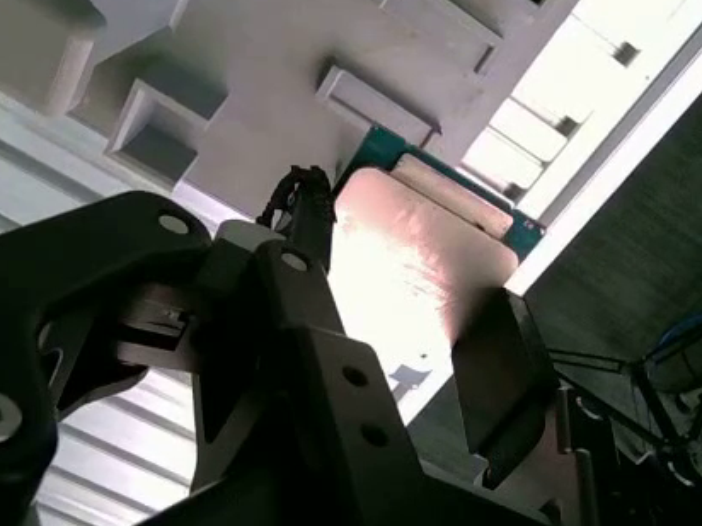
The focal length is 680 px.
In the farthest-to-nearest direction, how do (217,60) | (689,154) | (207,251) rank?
(689,154) → (217,60) → (207,251)

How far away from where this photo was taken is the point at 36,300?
8.3 cm

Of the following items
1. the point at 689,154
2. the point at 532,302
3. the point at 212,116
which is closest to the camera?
the point at 212,116

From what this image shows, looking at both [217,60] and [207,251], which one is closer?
[207,251]

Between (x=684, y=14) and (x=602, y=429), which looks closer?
(x=602, y=429)

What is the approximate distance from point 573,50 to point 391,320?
0.664 ft

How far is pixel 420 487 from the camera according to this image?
77 millimetres

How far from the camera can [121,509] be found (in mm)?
457

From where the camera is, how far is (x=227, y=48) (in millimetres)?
308

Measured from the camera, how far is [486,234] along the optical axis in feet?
0.523

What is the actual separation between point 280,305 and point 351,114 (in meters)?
0.217

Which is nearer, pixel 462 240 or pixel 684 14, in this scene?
pixel 462 240

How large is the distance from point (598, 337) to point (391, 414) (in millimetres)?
1388

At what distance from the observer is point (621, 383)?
1333 mm

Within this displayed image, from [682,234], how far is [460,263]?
49.08 inches

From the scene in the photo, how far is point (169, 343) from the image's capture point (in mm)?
116

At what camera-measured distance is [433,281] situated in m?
0.160

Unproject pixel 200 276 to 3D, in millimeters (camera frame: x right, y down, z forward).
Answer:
(-25, 2, 112)

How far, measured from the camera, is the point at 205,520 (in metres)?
0.071

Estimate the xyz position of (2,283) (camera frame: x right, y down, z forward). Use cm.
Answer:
(-4.3, 0.3, 8.3)

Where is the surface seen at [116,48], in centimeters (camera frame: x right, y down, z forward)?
(-8.1, -7.4, 23.9)

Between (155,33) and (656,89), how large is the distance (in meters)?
0.228

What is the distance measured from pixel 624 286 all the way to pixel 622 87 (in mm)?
1089
